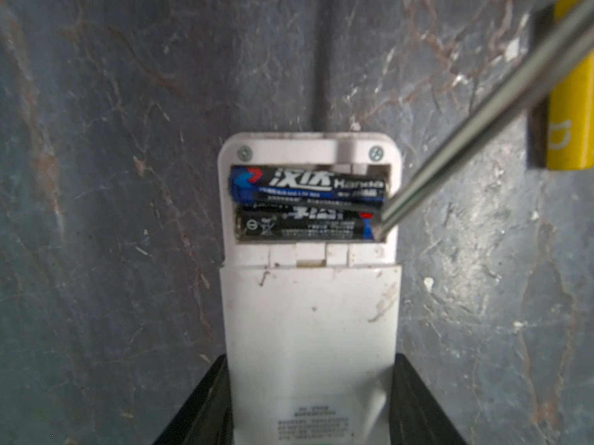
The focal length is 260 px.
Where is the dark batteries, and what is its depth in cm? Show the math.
Position in the image: (300, 227)
Edge pixels: (235, 222), (369, 221)
Size in pixels = √((369 − 235)² + (222 − 221)²) = 134 px
True size ≈ 3.9 cm
Depth = focal length × true size ÷ size in pixels = 260 × 3.9 ÷ 134 = 7.6 cm
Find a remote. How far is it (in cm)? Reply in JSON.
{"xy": [310, 320], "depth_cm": 7.9}
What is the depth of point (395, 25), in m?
0.078
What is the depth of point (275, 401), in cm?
8.5
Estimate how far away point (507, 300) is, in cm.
9.1
